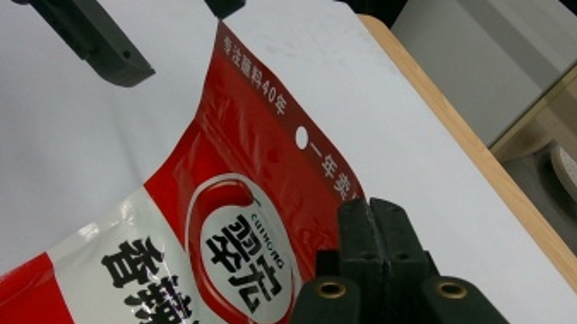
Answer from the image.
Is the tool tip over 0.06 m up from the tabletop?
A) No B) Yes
B)
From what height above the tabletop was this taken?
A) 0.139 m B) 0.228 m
B)
